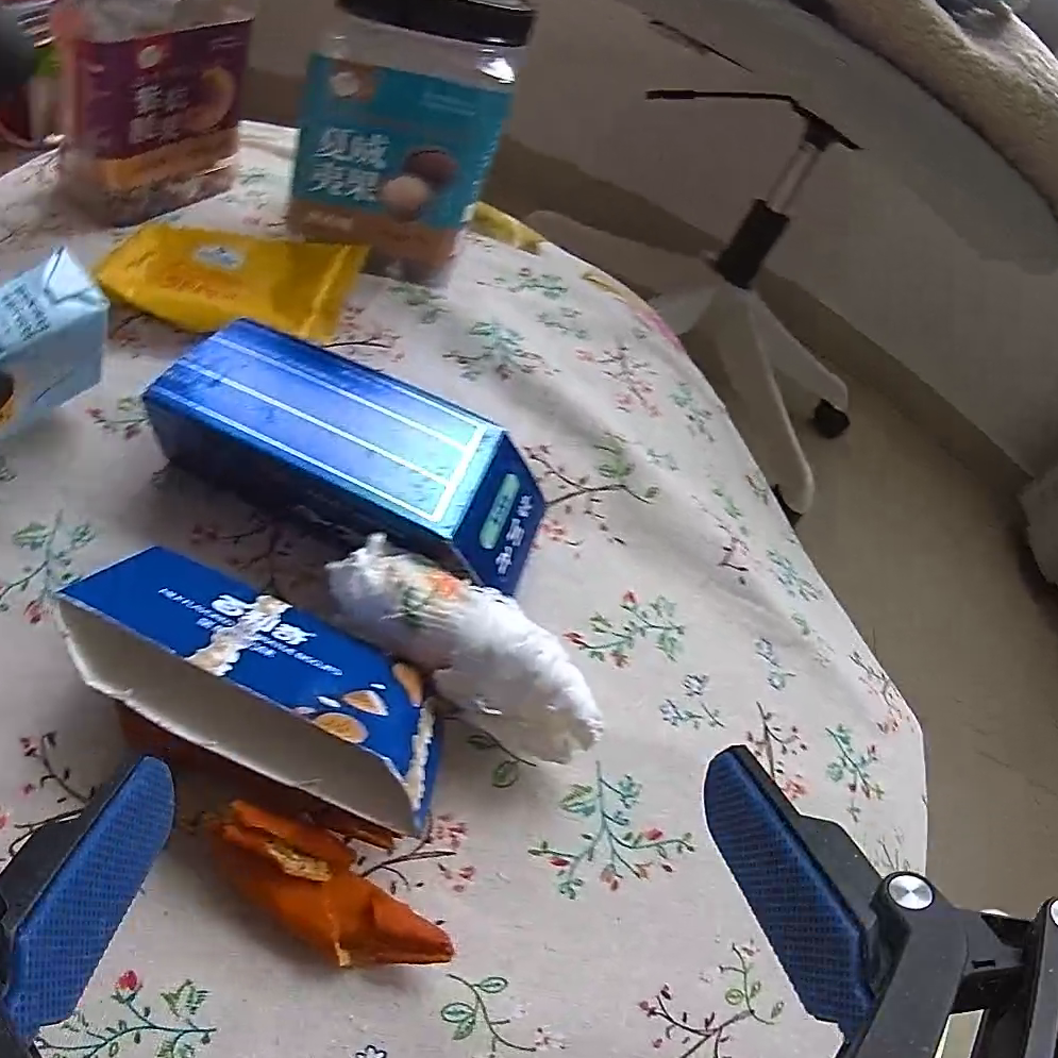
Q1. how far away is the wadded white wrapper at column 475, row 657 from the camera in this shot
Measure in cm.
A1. about 17.8 cm

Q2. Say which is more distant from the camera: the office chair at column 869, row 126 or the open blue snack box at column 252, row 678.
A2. the office chair

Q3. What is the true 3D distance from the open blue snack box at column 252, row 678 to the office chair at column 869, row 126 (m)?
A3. about 0.567 m

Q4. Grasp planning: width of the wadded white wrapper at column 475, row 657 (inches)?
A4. about 1.3 in

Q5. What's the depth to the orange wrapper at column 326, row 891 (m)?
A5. about 0.149 m

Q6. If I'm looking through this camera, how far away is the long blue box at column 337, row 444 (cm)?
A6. about 19.7 cm

